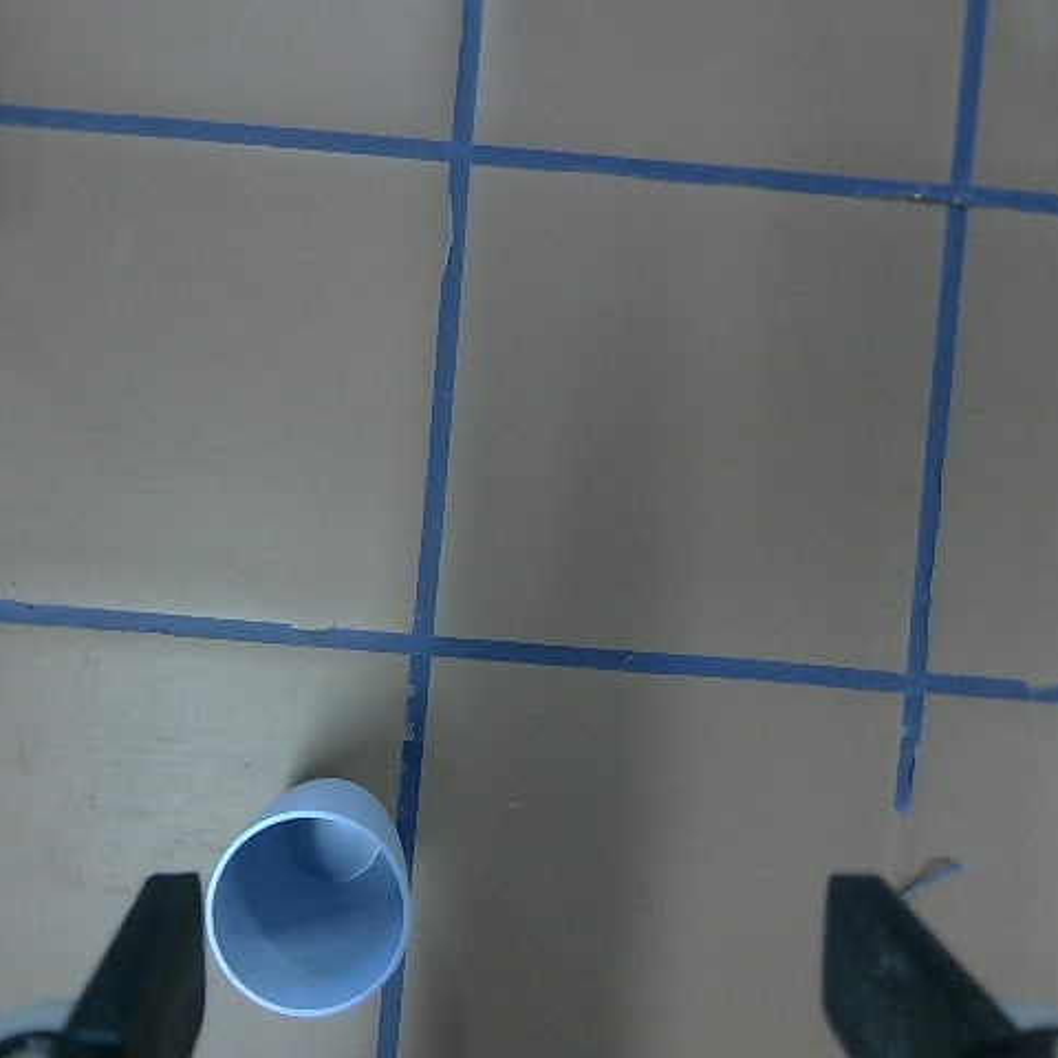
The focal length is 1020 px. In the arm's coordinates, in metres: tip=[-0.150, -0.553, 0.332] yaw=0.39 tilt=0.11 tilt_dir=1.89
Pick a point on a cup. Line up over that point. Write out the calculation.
Cup: at (311, 891)
Going straight down, the gripper lands at: (448, 653)
Offset right in the picture ≈ -0.066 m
Offset up in the picture ≈ -0.111 m
Picture right, in the arm's axes = (cos(yaw), sin(yaw)) = (cos(0.39), sin(0.39)) = (0.925, 0.380)
Picture up, in the arm's axes = (-sin(yaw), cos(yaw)) = (-0.380, 0.925)
Move = offset right × picture right + offset up × picture up = -0.066 × (0.925, 0.380) + (-0.111) × (-0.380, 0.925) = (-0.019, -0.128) m
Goal = tip + move = (-0.150, -0.553) + (-0.019, -0.128) = (-0.169, -0.681) m
Distance to move = √((-0.019)² + (-0.128)²) = 0.129 m
Lined up before the move (within 0.02 m)? 0.129 ≥ 0.02, so no
